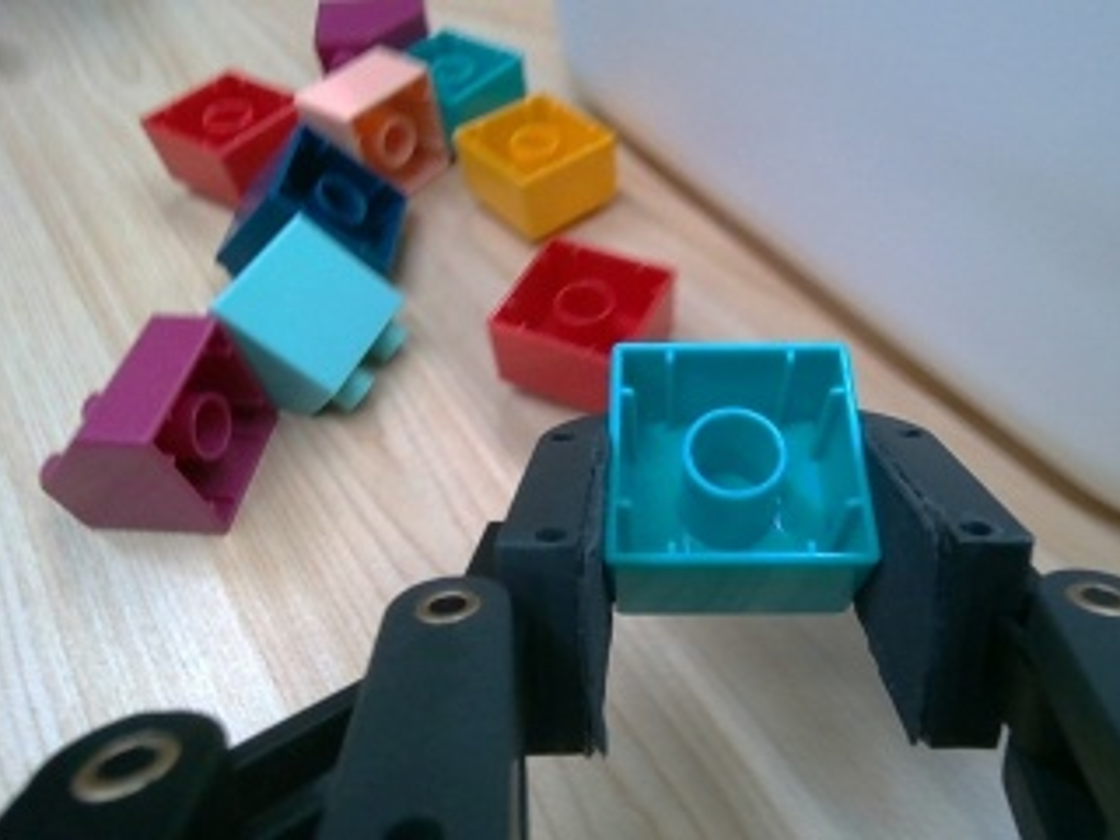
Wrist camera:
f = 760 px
Input: In the picture, would the teal block at 698,516 be moved right or left to get to the magenta brick at 155,463?
Output: Left.
Input: Would the magenta brick at 155,463 be narrow enough for fingers opened to 2 centimeters? True or false?
Output: False.
